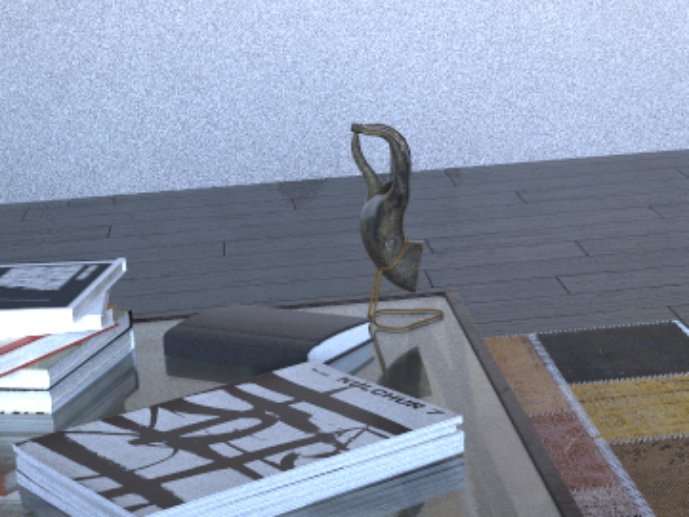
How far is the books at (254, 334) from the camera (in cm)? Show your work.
Opposite edges: (169, 329), (367, 342)
Actual size ≈ 20.5 cm
Size in pixels = √((367 - 169)² + (342 - 329)²) = 198 px
Focal length ≈ 1690 px
Distance from the camera = focal length × actual size / size in pixels = 1690 × 20.5 / 198 = 175.0 cm
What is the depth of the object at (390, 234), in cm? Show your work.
Opposite edges: (368, 124), (407, 330)
Actual size ≈ 22.5 cm
Size in pixels = √((407 - 368)² + (330 - 124)²) = 210 px
Distance from the camera = focal length × actual size / size in pixels = 1690 × 22.5 / 210 = 181.1 cm
